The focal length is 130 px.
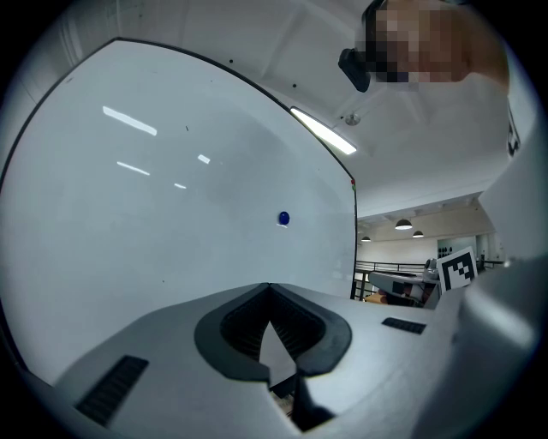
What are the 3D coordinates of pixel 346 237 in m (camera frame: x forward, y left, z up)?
(0.523, -0.322, -0.079)

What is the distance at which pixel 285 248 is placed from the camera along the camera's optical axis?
290 mm

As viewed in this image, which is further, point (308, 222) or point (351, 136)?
point (351, 136)

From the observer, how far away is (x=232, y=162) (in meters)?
0.225

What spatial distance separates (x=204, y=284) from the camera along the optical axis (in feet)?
0.583

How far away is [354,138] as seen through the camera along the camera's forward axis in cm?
217.8

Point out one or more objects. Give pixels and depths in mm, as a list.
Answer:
- magnet [283,219]: 292 mm

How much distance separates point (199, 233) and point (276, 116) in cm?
36.7

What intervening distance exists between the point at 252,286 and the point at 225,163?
0.209m

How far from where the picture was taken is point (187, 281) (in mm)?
163

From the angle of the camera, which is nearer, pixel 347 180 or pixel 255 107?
pixel 255 107

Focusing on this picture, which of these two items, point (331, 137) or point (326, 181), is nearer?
point (326, 181)

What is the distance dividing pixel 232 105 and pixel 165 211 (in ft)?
0.872

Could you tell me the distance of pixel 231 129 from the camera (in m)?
0.226

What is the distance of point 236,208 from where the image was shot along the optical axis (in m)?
0.225

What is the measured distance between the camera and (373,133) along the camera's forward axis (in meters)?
1.906

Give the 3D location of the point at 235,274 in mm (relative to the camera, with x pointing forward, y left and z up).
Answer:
(211, 67, -96)

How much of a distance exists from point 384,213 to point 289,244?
2.971 m
